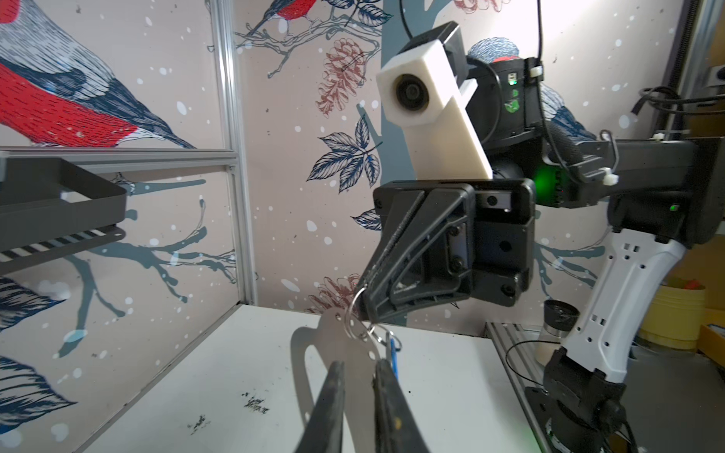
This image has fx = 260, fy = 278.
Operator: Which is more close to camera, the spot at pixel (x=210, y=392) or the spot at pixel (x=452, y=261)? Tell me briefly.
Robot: Pretty sure it's the spot at pixel (x=452, y=261).
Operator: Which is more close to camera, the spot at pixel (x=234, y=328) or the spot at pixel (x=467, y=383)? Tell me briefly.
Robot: Pretty sure it's the spot at pixel (x=467, y=383).
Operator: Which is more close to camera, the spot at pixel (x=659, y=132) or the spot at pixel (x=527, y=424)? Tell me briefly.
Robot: Pretty sure it's the spot at pixel (x=659, y=132).
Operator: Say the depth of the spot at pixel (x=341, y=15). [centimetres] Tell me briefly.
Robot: Depth: 59.5 centimeters.
